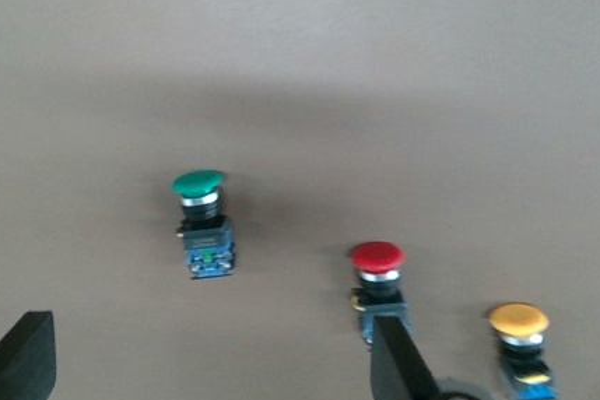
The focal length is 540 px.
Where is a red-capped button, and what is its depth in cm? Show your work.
Pixel: (372, 256)
Edge pixels: (351, 257), (403, 257)
Span in pixels = 403 − 351 = 52 px
Physical span ≈ 3.9 cm
Depth = focal length × physical span / span in pixels = 540 × 3.9 / 52 = 40.5 cm
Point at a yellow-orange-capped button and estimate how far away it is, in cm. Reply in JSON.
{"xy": [516, 319], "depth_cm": 41.2}
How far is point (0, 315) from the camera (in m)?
0.459
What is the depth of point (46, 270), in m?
0.450
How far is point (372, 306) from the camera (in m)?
0.412
